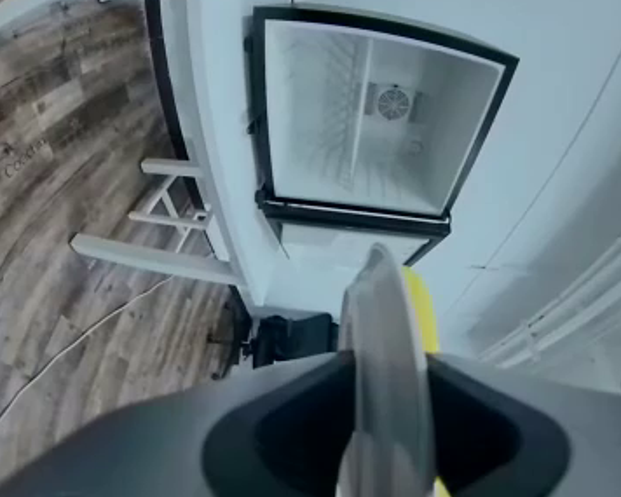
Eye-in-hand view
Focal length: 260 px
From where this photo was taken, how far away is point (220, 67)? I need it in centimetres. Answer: 32.4 cm.
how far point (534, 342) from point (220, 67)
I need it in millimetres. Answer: 2547 mm.
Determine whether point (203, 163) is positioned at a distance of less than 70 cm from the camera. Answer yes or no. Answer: Yes.
